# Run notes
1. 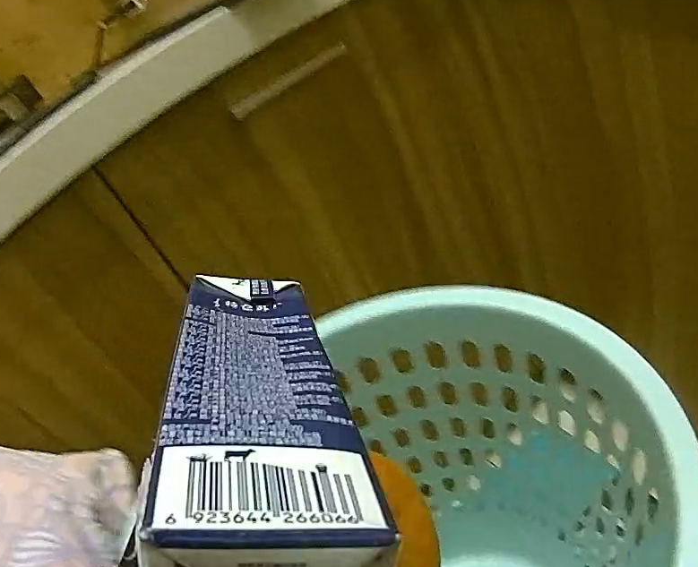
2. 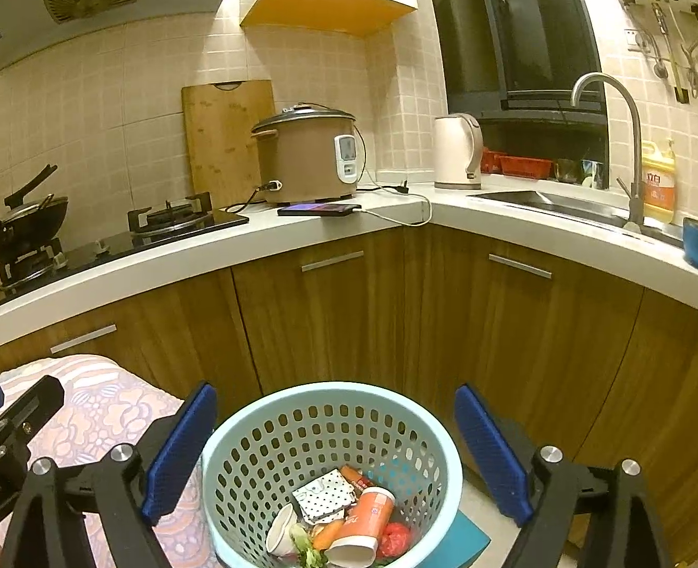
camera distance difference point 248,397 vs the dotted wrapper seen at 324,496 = 22.9 centimetres
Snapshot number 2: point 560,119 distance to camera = 83.2 centimetres
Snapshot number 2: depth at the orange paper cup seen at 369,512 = 34.2 centimetres
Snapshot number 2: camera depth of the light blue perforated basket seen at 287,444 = 39.3 centimetres
